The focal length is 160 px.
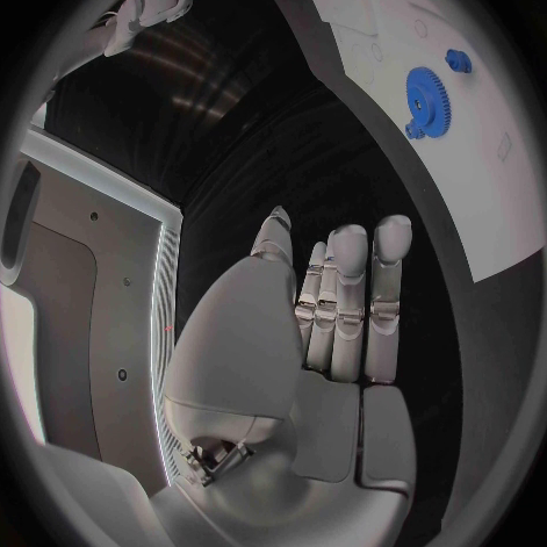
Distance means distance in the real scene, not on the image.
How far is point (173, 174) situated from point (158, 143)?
259mm

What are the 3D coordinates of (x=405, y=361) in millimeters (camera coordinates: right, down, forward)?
(345, 184, 299)

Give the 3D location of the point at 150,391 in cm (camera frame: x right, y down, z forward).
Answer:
(-94.9, 72.5, 85.9)

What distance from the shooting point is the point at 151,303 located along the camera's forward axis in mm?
1018

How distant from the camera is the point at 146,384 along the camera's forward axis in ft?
2.80

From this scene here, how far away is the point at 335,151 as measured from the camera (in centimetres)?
49.6

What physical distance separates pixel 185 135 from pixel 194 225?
1.764 ft

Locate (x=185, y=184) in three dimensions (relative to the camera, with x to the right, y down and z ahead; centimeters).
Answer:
(-74.3, -60.3, 113.0)

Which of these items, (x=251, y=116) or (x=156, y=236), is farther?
(x=156, y=236)

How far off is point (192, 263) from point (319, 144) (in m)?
0.98

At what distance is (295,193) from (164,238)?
3.816 ft

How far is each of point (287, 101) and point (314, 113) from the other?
25.5 cm

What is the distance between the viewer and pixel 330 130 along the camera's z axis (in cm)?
51.8

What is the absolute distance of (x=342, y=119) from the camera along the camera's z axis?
0.49 metres

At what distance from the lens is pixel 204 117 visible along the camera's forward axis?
2.501 feet

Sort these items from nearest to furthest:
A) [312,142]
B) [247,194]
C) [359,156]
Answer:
[359,156], [312,142], [247,194]

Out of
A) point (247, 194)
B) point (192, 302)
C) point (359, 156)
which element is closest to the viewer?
point (359, 156)

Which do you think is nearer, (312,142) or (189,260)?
(312,142)

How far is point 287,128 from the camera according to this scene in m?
0.67

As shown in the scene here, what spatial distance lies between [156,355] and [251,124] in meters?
1.49

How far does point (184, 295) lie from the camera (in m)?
1.06

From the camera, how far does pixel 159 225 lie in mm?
1135

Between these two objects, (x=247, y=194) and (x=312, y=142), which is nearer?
(x=312, y=142)
